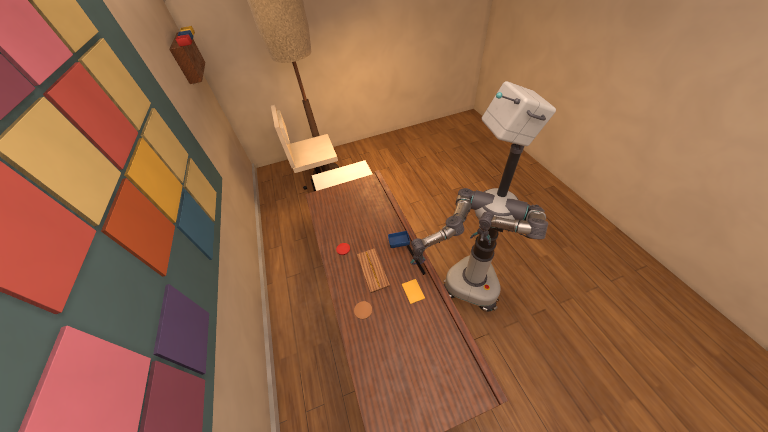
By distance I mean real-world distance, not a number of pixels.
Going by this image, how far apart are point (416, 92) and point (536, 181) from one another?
6.284ft

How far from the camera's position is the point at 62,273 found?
0.771 m

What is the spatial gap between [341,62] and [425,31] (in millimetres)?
1056

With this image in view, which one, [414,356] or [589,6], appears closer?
[414,356]

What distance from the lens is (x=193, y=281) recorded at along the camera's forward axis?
1412 millimetres

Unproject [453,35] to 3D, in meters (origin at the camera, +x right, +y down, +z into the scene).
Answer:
(0.849, -2.206, 3.446)

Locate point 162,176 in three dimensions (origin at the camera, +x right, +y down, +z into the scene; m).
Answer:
(-1.111, -0.198, 1.415)

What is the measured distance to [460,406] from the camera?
1.238 metres

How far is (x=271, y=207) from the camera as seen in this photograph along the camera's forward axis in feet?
10.694

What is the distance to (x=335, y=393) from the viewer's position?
1986 millimetres

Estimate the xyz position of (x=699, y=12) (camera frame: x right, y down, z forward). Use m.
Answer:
(1.966, -1.268, 1.758)

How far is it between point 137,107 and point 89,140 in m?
0.459

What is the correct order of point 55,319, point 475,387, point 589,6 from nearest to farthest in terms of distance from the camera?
point 55,319 < point 475,387 < point 589,6

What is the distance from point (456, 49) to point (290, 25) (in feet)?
7.269

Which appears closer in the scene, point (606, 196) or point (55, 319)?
point (55, 319)

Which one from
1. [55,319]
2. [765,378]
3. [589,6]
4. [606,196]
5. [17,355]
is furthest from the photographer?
[606,196]

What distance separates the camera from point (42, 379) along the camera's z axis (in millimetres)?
655

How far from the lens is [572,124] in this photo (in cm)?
282.5

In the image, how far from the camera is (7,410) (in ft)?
1.917

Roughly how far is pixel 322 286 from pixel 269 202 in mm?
1363

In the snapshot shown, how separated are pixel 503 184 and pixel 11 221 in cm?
173.8

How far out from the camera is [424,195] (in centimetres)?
319.4

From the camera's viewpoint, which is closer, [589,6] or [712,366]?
[712,366]
